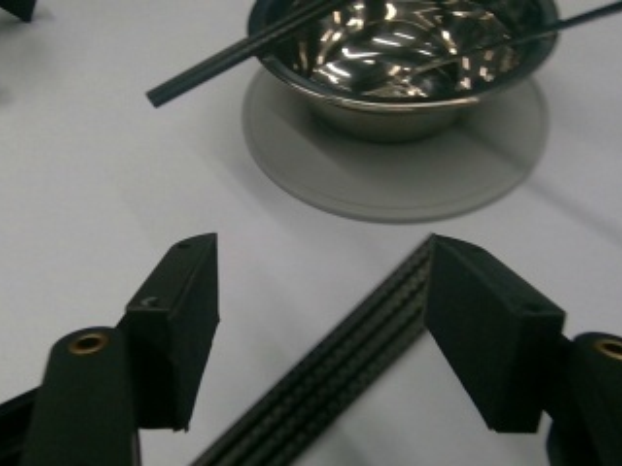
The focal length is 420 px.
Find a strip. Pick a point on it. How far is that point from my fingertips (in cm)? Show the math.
Where the fingertips would meet: at (314, 257), depth ~ 11.2 cm
Strip: at (327, 371), depth ~ 15.3 cm
Forward = object depth - fingertip depth = 15.3 - 11.2 = 4.1 cm
Right of the fingertips ~ 0.8 cm
Down from the fingertips ~ 4.4 cm
Total distance = sqrt(forward**2 + right**2 + down**2) = sqrt(4.1**2 + 0.8**2 + 4.4**2) = 6.1 cm
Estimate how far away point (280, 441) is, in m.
0.142
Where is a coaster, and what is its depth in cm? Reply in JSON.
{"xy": [414, 164], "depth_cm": 20.2}
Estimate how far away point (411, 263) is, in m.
0.172
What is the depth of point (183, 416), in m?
0.073
